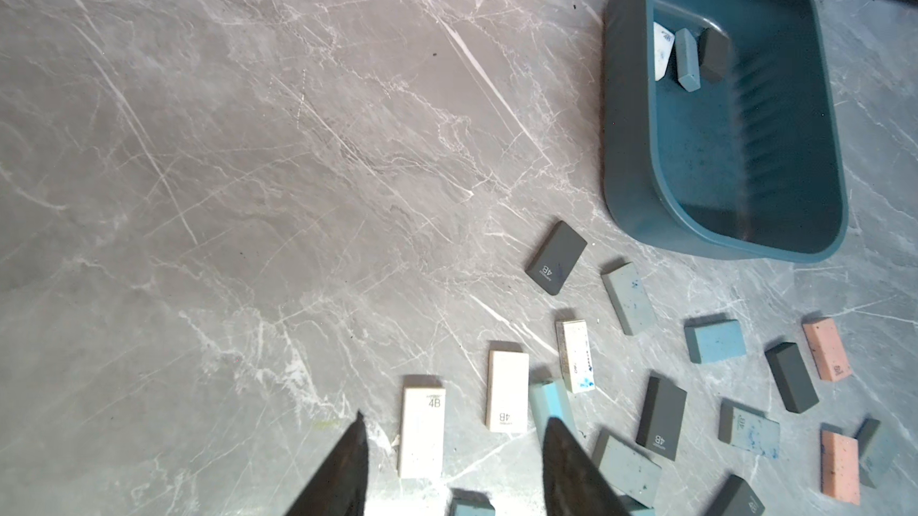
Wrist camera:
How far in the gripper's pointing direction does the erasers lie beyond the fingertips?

7.4 centimetres

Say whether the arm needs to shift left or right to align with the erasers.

left

